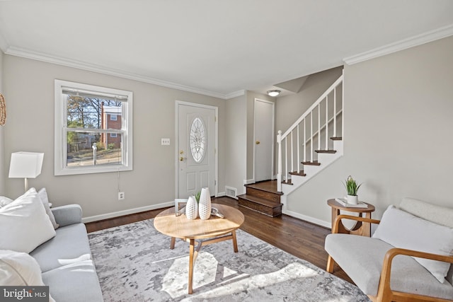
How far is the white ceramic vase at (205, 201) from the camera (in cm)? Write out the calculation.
Endpoints: (205, 187), (204, 220)
Real size: about 34.2 cm
Size in the image = sqrt((205 - 204)^2 + (220 - 187)^2) = 33 px
Focal length: about 200 px
Distance = focal length * real size / size in the image = 200 * 34.2 / 33 = 207.3 cm
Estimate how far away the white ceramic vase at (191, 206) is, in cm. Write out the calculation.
Endpoints: (191, 196), (191, 219)
Real size: about 25.2 cm
Size in the image = 219 - 196 = 23 px
Distance = focal length * real size / size in the image = 200 * 25.2 / 23 = 219.1 cm
